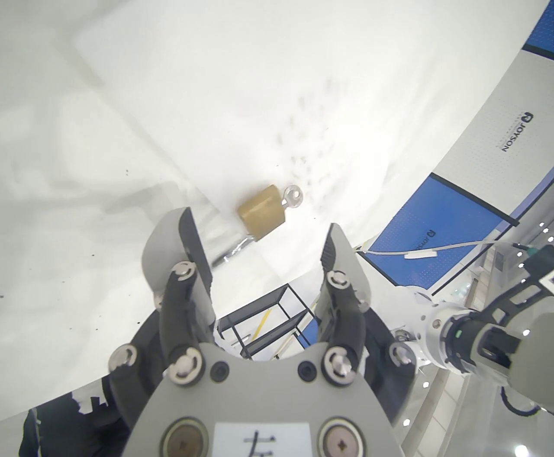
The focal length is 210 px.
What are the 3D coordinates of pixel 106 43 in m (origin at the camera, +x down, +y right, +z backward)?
(-0.061, -0.054, -0.062)

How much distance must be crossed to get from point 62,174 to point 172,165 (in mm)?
44

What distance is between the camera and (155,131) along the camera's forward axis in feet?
0.29

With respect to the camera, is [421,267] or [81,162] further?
[421,267]

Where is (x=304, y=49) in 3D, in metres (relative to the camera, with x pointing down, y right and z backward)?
(-0.091, 0.018, -0.101)

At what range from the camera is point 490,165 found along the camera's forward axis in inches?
75.55

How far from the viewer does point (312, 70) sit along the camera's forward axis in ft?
0.37

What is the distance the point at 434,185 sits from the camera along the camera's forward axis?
2339 millimetres

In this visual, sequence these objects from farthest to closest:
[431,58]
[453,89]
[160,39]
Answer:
[453,89] → [431,58] → [160,39]

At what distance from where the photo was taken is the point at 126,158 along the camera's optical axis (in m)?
0.09

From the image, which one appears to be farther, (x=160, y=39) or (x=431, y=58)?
(x=431, y=58)

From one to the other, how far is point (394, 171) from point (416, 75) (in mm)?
153

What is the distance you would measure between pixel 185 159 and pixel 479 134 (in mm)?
2981

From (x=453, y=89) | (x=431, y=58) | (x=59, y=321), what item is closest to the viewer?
(x=59, y=321)

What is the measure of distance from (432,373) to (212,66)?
7737 millimetres

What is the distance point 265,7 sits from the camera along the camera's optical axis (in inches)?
3.13

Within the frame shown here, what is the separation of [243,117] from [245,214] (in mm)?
62

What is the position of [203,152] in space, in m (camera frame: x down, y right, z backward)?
(-0.040, -0.035, -0.110)

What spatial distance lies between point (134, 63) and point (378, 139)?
0.21 m

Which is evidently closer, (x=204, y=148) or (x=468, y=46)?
(x=204, y=148)

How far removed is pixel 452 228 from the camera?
2246mm

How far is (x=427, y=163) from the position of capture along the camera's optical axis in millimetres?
388

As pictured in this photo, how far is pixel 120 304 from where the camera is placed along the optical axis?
0.15m
